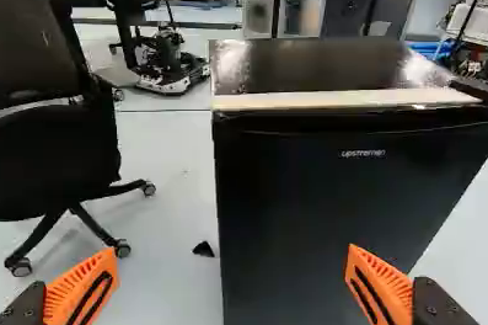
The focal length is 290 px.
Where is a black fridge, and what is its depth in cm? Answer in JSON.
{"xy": [352, 142], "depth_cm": 44.5}
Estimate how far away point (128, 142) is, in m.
1.907
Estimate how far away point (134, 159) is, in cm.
175.8
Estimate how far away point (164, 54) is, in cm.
243.4
